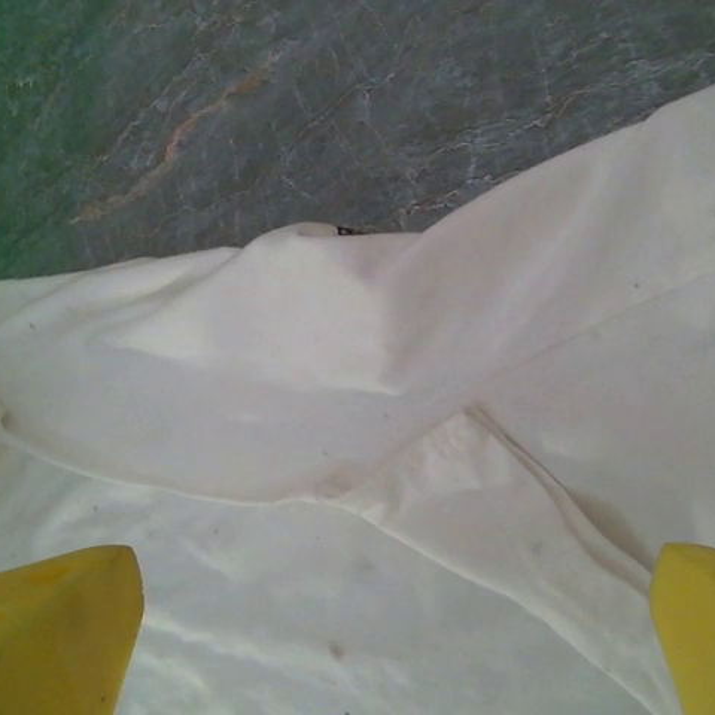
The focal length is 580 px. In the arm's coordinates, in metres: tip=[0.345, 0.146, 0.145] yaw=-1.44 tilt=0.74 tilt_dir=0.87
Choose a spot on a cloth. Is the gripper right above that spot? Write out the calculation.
Cloth: pixel (402, 373)
Where the gripper would land: (587, 475)
Error right in the picture ≈ -0.072 m
Error up in the picture ≈ 0.037 m
Picture right, in the arm's axes = (cos(yaw), sin(yaw)) = (cos(-1.44), sin(-1.44)) = (0.130, -0.991)
Picture up, in the arm's axes = (-sin(yaw), cos(yaw)) = (0.991, 0.130)
Move = error right × picture right + error up × picture up = -0.072 × (0.130, -0.991) + 0.037 × (0.991, 0.130) = (0.027, 0.076) m
Target = tip + move = (0.345, 0.146) + (0.027, 0.076) = (0.372, 0.222) m
Distance to move = √(0.027² + 0.076²) = 0.081 m
Lined up (within 0.02 m)? 0.081 ≥ 0.02, so no
